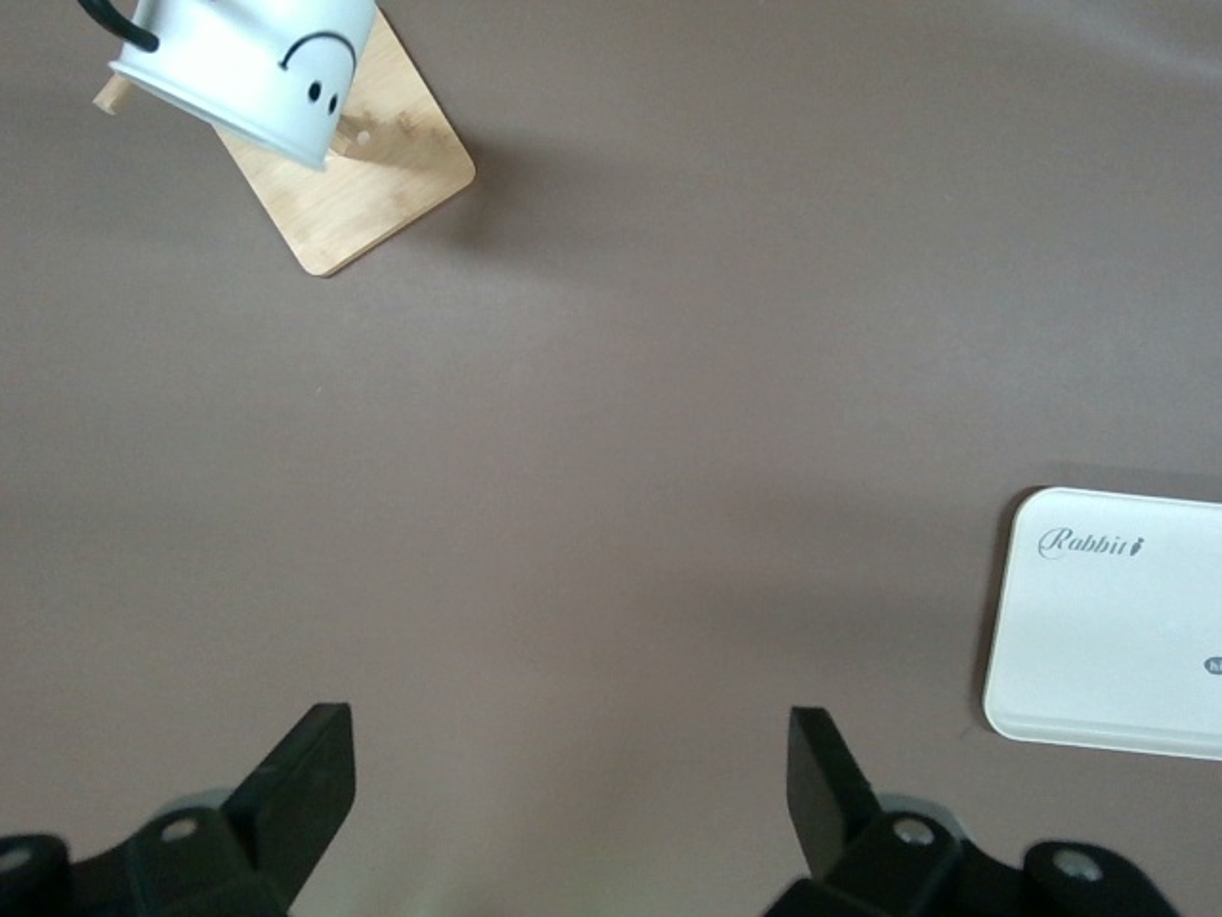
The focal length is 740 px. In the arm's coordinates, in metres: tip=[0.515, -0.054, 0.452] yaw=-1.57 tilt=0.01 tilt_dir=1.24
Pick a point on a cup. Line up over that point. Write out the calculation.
Cup: pixel (260, 67)
Spot straight below the gripper: (611, 495)
Gap right in the image ≈ -0.142 m
Gap up in the image ≈ 0.223 m
Image right, in the arm's axes = (cos(yaw), sin(yaw)) = (cos(-1.57), sin(-1.57)) = (0.001, -1.000)
Image up, in the arm's axes = (-sin(yaw), cos(yaw)) = (1.000, 0.001)
Move = gap right × image right + gap up × image up = -0.142 × (0.001, -1.000) + 0.223 × (1.000, 0.001) = (0.223, 0.142) m
Target = tip + move = (0.515, -0.054) + (0.223, 0.142) = (0.738, 0.088) m
Length of the move = √(0.223² + 0.142²) = 0.264 m
Lined up to begin with (within 0.02 m)? 0.264 ≥ 0.02, so no
